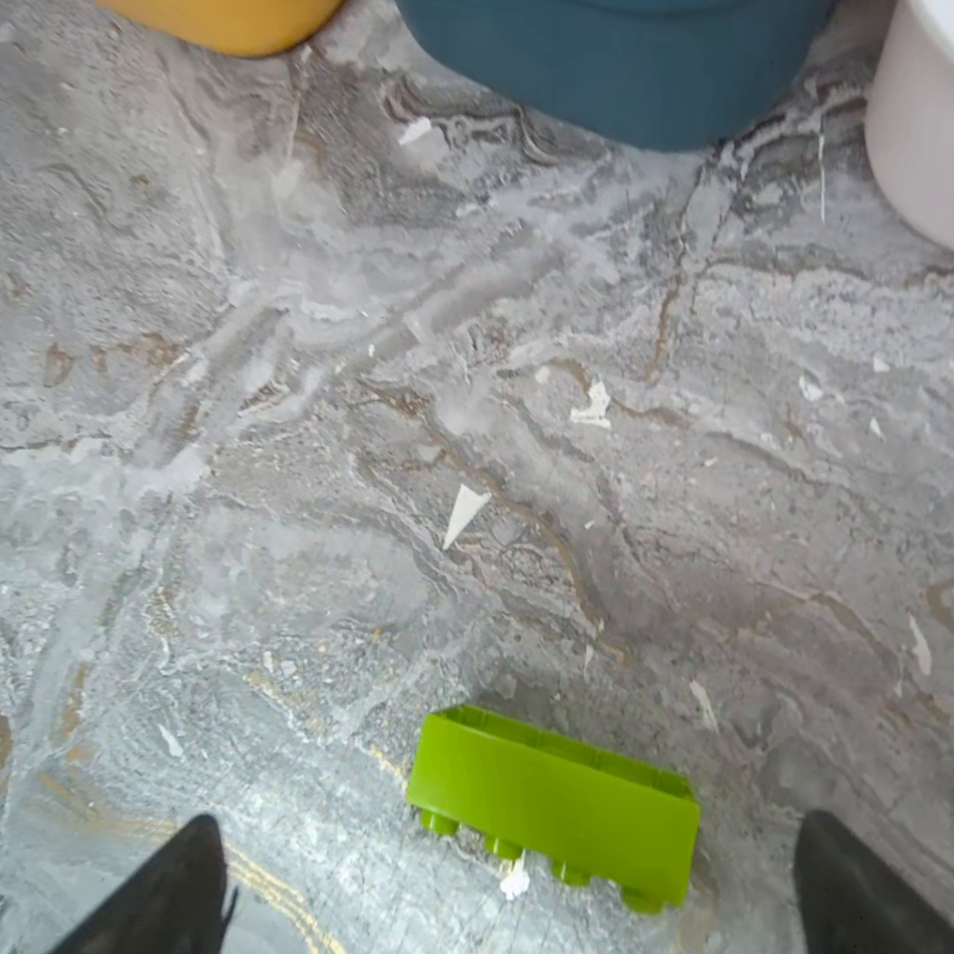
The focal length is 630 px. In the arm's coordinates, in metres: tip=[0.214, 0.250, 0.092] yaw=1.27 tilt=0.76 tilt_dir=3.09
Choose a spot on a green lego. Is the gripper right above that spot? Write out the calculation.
Green lego: at (555, 804)
Where the gripper would land: (550, 791)
Error right in the picture: about 0.001 m
Error up in the picture: about -0.003 m
Picture right, in the arm's axes = (cos(yaw), sin(yaw)) = (cos(1.27), sin(1.27)) = (0.296, 0.955)
Picture up, in the arm's axes = (-sin(yaw), cos(yaw)) = (-0.955, 0.296)
Move = error right * picture right + error up * picture up = 0.001 * (0.296, 0.955) + (-0.003) * (-0.955, 0.296) = (0.003, 0.000) m
New position = tip + move = (0.214, 0.250) + (0.003, 0.000) = (0.217, 0.250) m
Length of the move = sqrt(0.003^2 + 0.000^2) = 0.003 m
Lined up (within 0.02 m)? 0.003 < 0.02, so yes
